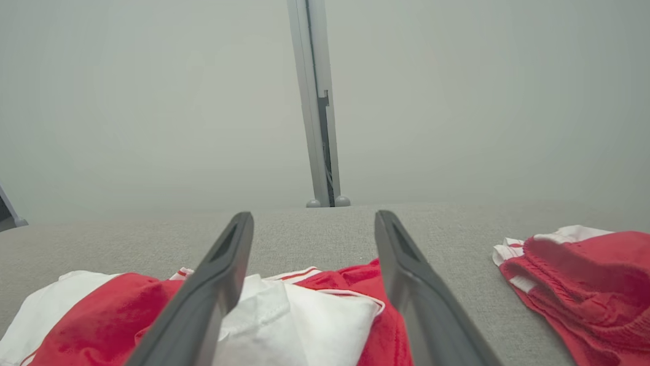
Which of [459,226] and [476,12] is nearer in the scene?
[459,226]

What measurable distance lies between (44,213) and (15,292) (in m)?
0.766

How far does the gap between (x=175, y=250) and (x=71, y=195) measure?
0.734 m

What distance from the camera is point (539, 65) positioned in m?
0.614

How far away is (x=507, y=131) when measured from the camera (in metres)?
0.672

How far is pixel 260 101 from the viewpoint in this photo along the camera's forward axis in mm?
692

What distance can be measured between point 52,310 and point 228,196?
1.789 feet

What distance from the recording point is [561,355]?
211 mm

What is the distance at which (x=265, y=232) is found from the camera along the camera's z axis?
0.401 metres

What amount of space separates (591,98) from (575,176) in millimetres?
171

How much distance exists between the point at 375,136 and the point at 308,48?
0.238 m

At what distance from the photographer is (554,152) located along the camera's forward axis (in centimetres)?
67.8

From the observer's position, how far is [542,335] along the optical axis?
22.7 centimetres

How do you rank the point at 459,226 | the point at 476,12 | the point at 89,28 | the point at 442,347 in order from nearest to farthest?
the point at 442,347, the point at 459,226, the point at 476,12, the point at 89,28

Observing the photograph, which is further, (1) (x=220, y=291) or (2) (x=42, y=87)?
(2) (x=42, y=87)

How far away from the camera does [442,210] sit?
0.432 meters

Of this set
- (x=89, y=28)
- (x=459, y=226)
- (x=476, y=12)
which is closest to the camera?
(x=459, y=226)

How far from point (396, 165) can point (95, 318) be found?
63.5cm

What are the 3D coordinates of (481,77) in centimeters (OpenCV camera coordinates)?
(31.5, -21.4, 63.4)

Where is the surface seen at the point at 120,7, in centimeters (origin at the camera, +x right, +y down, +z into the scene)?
(-44.5, -38.1, 63.4)

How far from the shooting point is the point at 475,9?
58.9 cm

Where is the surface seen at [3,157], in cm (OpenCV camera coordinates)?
(-94.3, -7.8, 81.3)

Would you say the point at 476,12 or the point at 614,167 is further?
the point at 614,167
